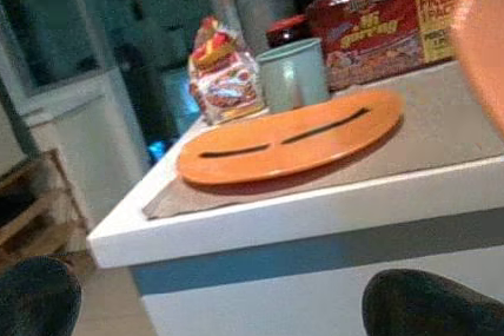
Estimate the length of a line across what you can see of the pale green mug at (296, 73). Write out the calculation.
Actual size ≈ 7.7 cm
Opposite edges: (260, 82), (325, 67)
Size in pixels = √((325 - 260)² + (82 - 67)²) = 67 px
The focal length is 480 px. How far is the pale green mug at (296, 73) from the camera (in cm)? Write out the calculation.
Depth = focal length · actual size / size in pixels = 480 · 7.7 / 67 = 55.2 cm
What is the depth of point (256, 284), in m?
0.412
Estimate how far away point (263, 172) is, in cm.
38.7
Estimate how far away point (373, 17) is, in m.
0.589
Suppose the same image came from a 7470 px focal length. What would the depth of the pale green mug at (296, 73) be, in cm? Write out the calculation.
Depth = focal length · actual size / size in pixels = 7470 · 7.7 / 67 = 858.5 cm
